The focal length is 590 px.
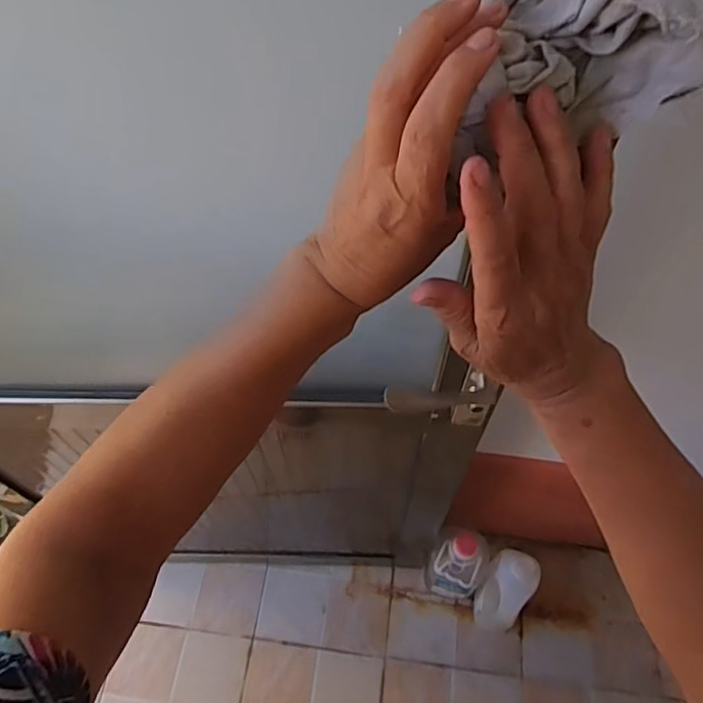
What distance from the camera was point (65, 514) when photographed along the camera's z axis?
0.30 meters

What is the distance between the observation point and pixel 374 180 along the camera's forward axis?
268mm

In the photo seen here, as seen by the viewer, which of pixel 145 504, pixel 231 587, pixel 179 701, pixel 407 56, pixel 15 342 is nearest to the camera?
pixel 407 56

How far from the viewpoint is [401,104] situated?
241 mm

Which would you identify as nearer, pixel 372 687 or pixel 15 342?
pixel 15 342

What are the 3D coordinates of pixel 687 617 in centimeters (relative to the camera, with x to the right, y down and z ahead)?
(18.9, 14.9, 33.0)

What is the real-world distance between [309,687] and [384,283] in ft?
4.17

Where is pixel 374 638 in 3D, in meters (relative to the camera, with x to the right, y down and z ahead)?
(0.053, 0.660, 1.352)

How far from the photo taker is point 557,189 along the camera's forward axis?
0.876 feet

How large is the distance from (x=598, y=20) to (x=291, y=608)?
1382mm

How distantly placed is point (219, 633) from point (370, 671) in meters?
0.35

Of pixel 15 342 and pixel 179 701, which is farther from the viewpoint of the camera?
pixel 179 701

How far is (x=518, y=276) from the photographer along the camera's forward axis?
27.8 centimetres

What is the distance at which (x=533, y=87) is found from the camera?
0.26 meters

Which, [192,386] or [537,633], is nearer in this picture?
[192,386]

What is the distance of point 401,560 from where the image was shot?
1421 millimetres

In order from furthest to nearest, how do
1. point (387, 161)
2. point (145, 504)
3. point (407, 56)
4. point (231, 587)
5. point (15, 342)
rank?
point (231, 587)
point (15, 342)
point (145, 504)
point (387, 161)
point (407, 56)

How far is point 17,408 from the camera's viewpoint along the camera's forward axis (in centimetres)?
80.6

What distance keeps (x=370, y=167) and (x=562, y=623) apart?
1.36 meters

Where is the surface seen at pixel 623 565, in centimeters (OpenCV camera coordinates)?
(16.1, 12.6, 34.8)

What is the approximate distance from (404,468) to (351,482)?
0.15 m

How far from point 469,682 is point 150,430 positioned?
1.26 m

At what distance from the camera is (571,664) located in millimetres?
1314
